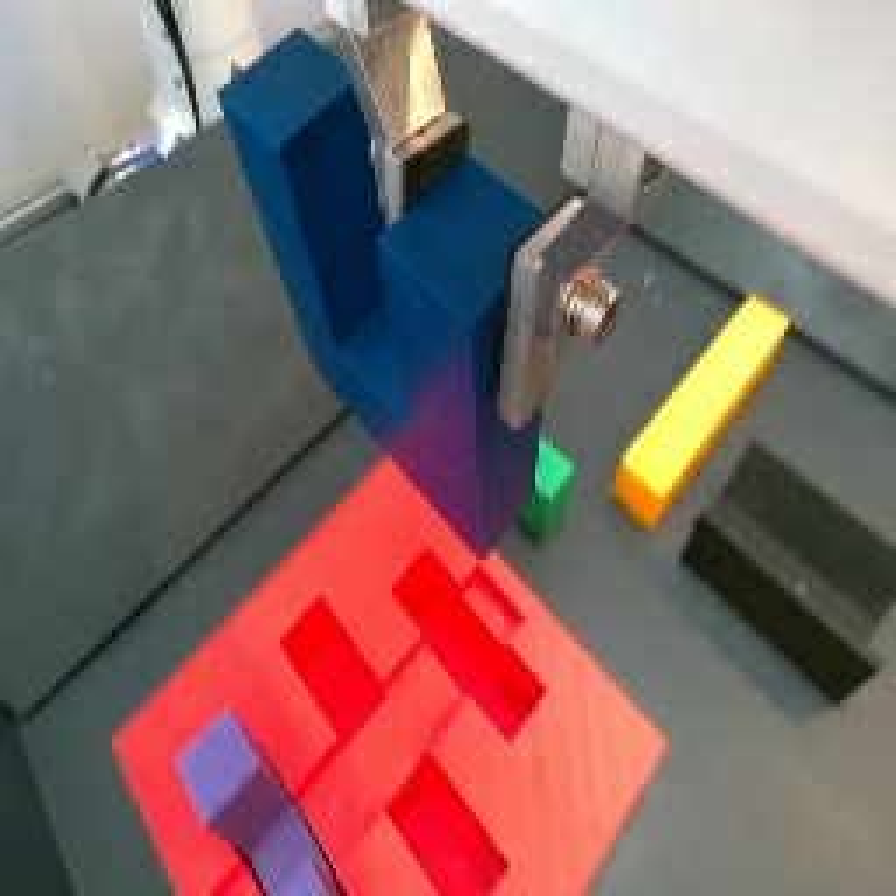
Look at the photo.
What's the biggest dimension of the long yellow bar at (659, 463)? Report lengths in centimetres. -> 19.8 centimetres.
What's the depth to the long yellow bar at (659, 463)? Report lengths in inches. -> 16.3 inches.
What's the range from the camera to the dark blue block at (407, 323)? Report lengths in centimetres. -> 14.8 centimetres.
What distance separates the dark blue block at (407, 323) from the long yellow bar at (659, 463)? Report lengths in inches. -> 12.6 inches.
